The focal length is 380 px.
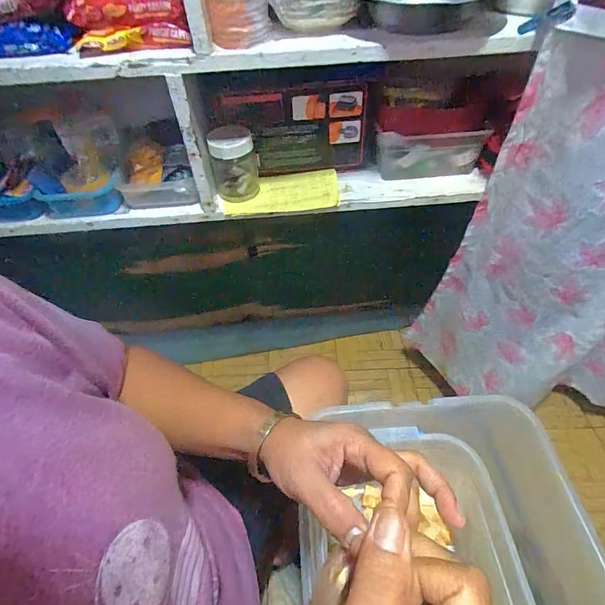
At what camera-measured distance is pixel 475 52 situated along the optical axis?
1.610 feet

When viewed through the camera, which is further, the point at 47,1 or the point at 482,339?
the point at 482,339

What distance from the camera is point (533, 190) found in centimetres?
56.5

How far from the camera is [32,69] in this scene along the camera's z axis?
1.564ft

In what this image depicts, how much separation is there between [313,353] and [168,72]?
96.5cm

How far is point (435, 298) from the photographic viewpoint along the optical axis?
2.837 feet

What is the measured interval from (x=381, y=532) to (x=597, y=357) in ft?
3.282

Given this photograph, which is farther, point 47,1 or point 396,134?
point 396,134

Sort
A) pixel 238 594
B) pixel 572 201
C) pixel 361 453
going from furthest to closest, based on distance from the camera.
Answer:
pixel 572 201
pixel 238 594
pixel 361 453

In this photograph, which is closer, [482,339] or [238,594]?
[238,594]

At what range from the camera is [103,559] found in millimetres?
218

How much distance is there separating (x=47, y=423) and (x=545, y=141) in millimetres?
634

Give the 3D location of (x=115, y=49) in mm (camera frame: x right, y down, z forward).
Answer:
(-234, -317, 475)

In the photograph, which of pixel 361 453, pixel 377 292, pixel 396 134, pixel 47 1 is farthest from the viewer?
pixel 377 292

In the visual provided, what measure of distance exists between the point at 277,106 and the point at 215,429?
51.6cm

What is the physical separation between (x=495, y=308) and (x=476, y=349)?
0.522ft

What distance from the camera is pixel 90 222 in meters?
0.658

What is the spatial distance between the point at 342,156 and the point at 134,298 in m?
0.810

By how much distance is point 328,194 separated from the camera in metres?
0.653

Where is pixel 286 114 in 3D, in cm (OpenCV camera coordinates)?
(-2.7, -30.9, 62.3)

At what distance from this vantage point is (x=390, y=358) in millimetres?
1201

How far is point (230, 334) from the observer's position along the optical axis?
52.26 inches

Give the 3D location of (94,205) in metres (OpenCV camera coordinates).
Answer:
(-0.354, -0.164, 0.644)
